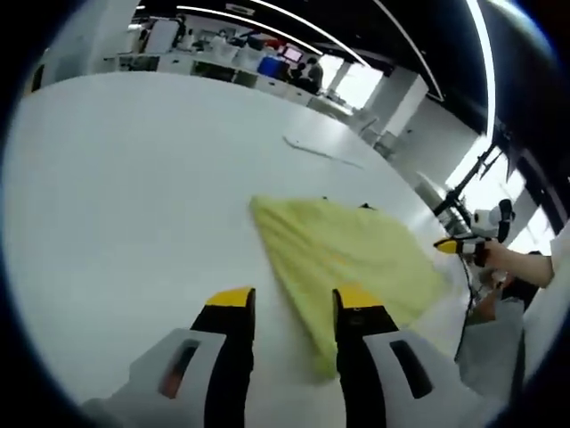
Q1. what depth is the pale yellow garment @ (347,254) at
A1. 0.223 meters.

Q2. what depth is the point at (197,313) at
A2. 0.115 meters.

Q3. what depth is the point at (222,230) at
A3. 0.180 meters.

Q4. what depth is the point at (284,300) at
A4. 0.158 meters.

Q5. what depth is the thin flat white sheet @ (321,152) at
A5. 0.480 meters.

Q6. what depth is the point at (268,96) at
A6. 0.769 meters.

